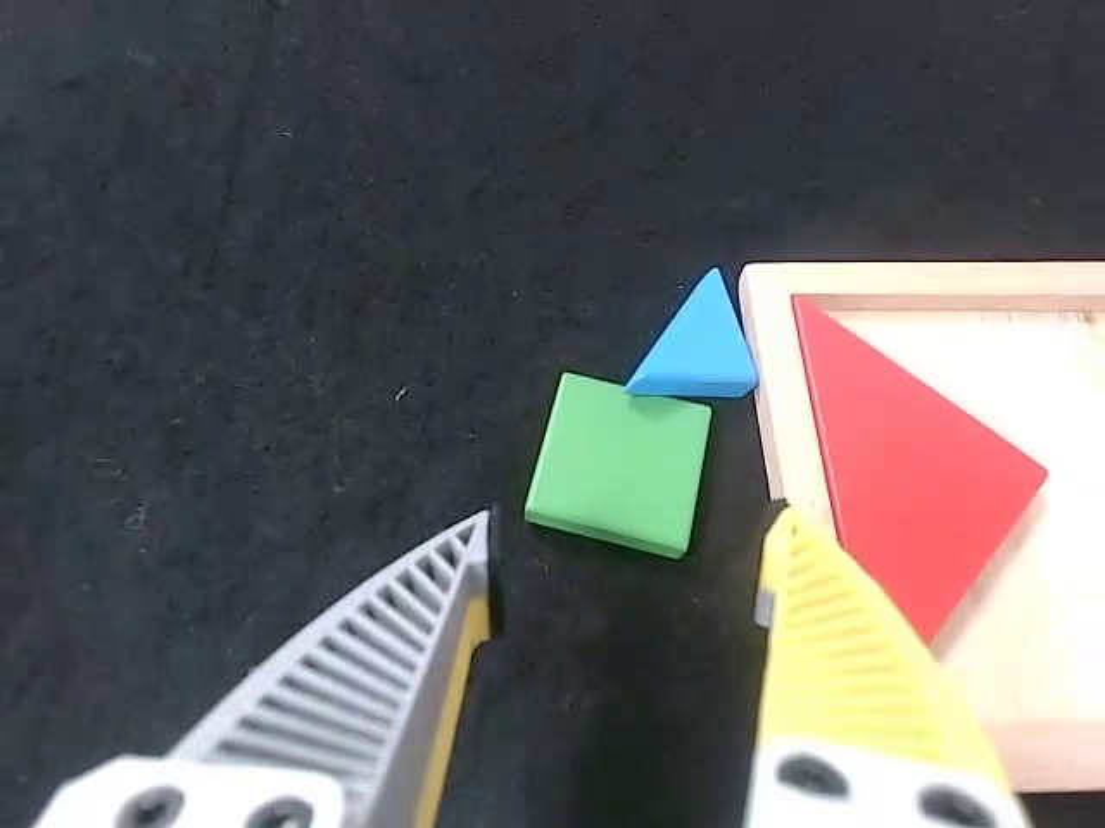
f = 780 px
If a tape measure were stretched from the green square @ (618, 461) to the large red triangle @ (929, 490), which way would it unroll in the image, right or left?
right
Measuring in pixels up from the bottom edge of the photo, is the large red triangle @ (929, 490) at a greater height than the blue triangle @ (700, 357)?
no
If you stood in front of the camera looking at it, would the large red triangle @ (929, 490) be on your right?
no
